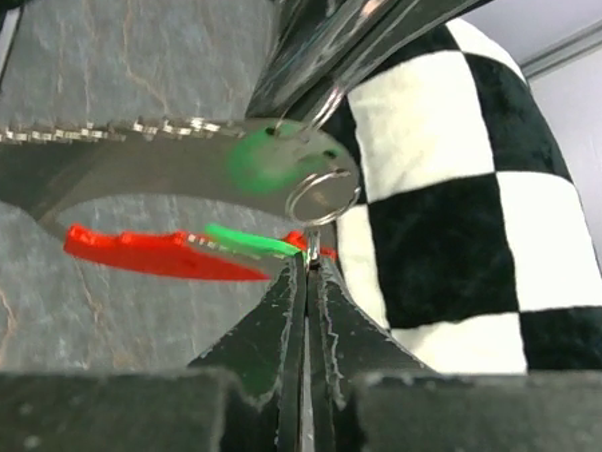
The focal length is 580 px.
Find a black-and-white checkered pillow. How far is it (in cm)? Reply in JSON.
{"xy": [464, 242], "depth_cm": 60.2}
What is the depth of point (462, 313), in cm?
58.4
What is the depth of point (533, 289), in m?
0.601
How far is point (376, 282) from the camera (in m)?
0.640
